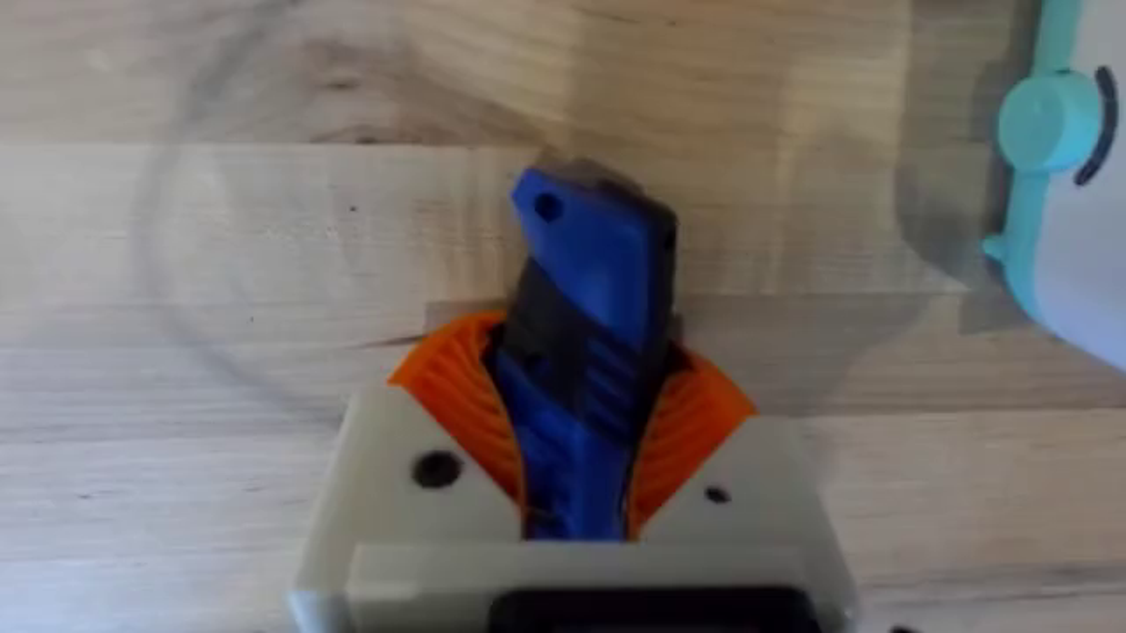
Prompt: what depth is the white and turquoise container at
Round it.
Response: ~16 cm

